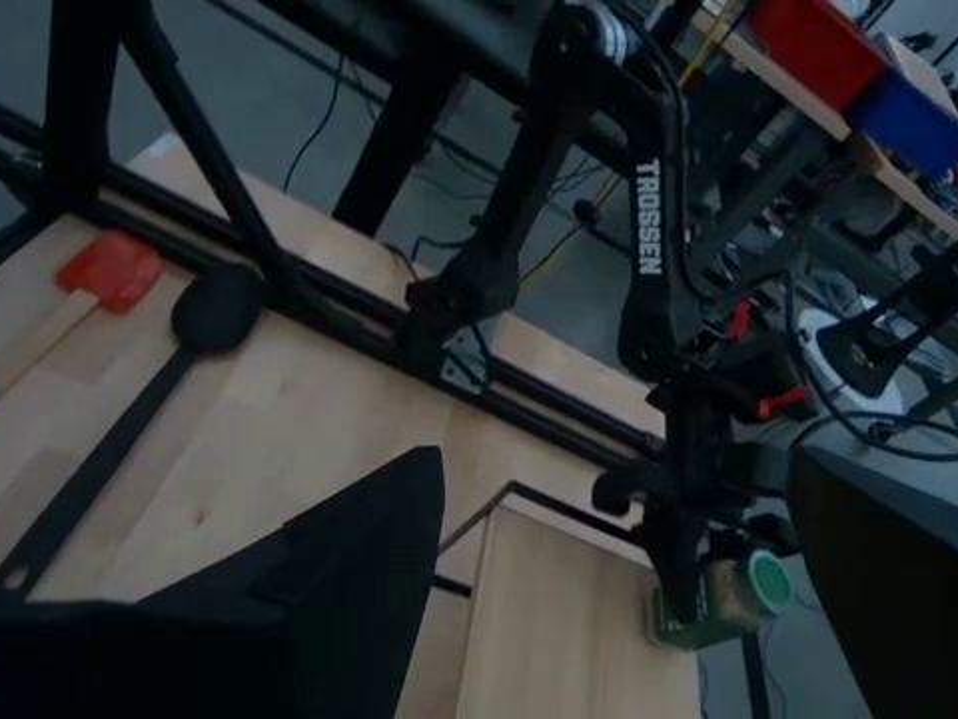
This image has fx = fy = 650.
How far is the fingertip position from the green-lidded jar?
36.7 cm

